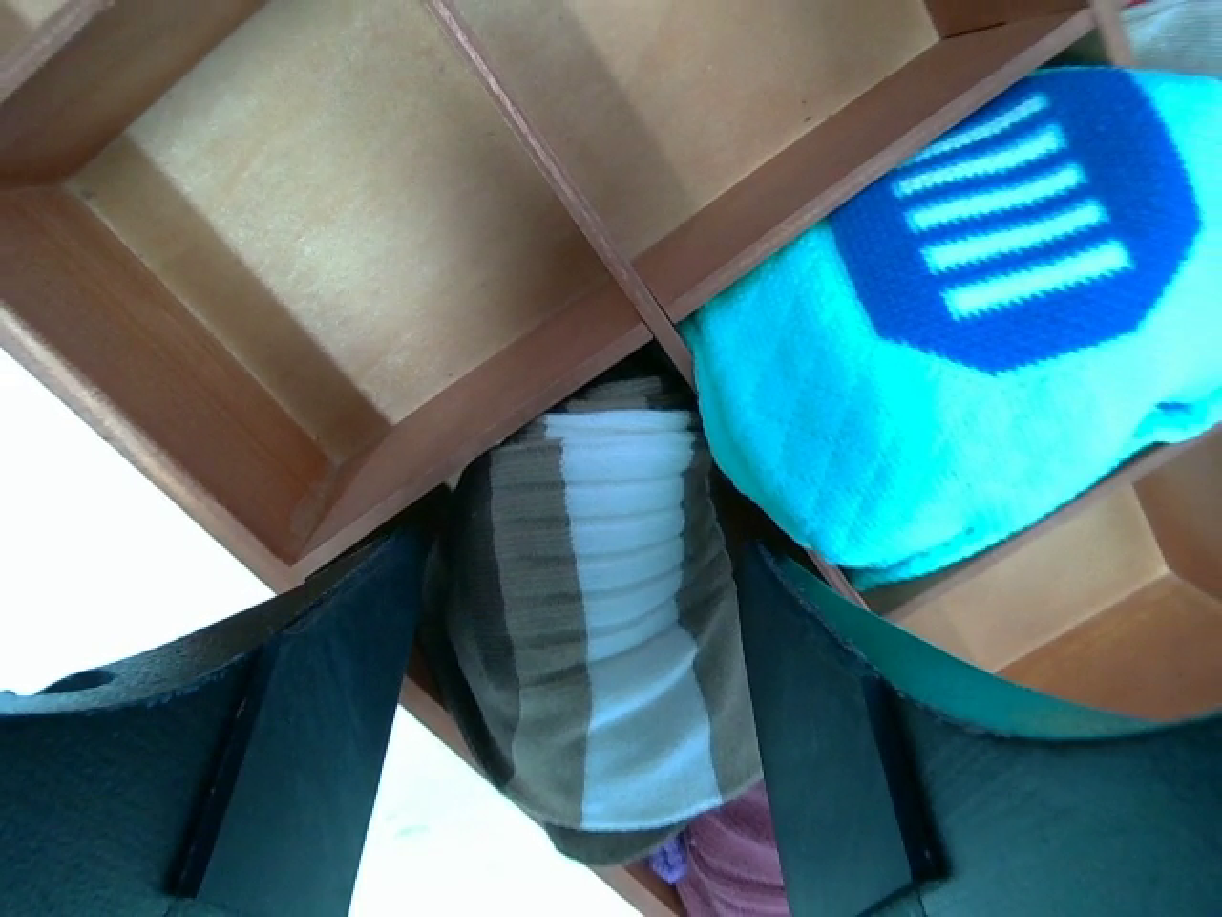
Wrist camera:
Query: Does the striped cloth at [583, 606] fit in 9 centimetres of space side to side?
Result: Yes
